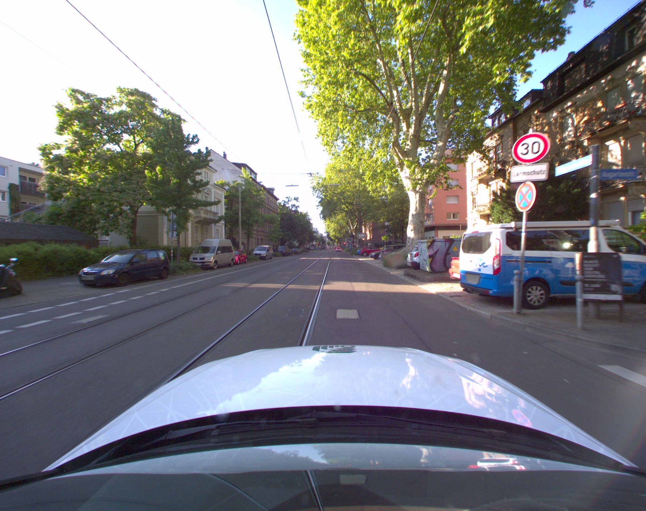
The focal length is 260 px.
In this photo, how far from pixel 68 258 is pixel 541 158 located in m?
20.4

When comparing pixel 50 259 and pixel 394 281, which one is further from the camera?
pixel 50 259

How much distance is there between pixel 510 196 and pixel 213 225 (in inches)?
1268

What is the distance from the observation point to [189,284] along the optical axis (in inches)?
455

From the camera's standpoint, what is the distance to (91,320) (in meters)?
5.92

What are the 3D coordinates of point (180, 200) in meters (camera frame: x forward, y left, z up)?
(17.55, 9.36, 3.60)

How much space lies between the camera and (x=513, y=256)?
6.20m

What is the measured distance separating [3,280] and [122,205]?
8.74 m

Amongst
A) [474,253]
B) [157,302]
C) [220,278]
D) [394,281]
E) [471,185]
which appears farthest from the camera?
[471,185]

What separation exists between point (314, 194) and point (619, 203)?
43357mm

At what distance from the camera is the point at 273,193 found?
71.7 metres

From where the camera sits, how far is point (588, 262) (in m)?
4.81

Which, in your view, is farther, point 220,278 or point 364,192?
point 364,192

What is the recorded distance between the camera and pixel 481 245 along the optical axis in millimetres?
6794

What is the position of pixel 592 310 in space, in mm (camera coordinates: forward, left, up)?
(5598, -5863, -1179)

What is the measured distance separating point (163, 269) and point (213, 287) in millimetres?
5687

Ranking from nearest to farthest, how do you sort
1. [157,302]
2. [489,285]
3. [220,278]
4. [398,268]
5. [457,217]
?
[489,285] → [157,302] → [220,278] → [398,268] → [457,217]

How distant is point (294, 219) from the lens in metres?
62.3

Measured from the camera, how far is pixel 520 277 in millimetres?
6143

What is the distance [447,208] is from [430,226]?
13.9 feet

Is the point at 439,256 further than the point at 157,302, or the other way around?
the point at 439,256

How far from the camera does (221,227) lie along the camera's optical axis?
37689 millimetres

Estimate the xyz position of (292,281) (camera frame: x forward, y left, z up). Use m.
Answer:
(12.04, 1.36, -1.15)
